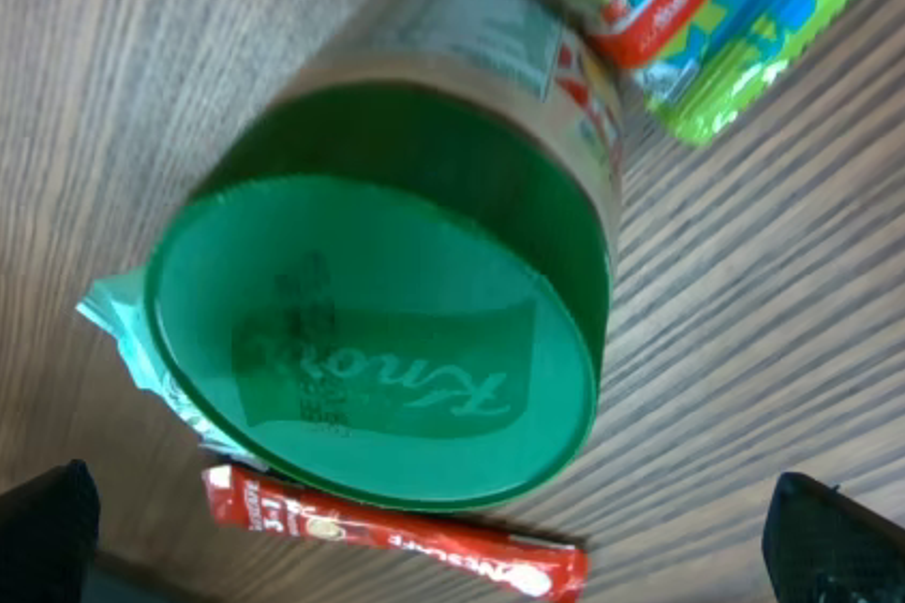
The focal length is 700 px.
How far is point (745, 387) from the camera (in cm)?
19.4
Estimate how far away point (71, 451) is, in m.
0.318
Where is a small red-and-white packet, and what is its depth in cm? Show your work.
Location: (535, 567)
Edge pixels: (204, 483), (581, 583)
Apparent size = √((581 - 204)² + (583 - 483)²) = 390 px
Physical size ≈ 15.5 cm
Distance = focal length × physical size / apparent size = 700 × 15.5 / 390 = 27.8 cm
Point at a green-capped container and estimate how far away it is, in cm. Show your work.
Location: (378, 280)
Edge pixels: (267, 111), (593, 416)
Apparent size = √((593 - 267)² + (416 - 111)²) = 446 px
Physical size ≈ 6.0 cm
Distance = focal length × physical size / apparent size = 700 × 6.0 / 446 = 9.4 cm
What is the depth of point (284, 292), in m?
0.090
